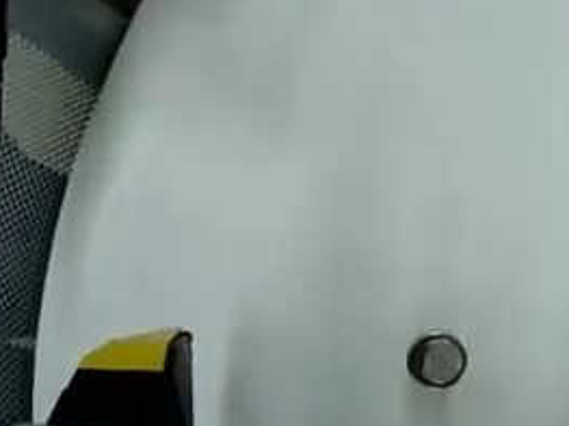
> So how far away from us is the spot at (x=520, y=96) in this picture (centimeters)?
17.9 centimeters
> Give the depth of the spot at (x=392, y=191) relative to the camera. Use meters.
0.184 meters
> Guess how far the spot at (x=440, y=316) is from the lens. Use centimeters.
16.4 centimeters
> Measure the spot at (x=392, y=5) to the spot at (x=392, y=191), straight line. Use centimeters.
10.1 centimeters
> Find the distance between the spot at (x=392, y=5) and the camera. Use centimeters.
21.2 centimeters
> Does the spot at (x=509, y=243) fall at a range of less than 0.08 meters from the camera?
no
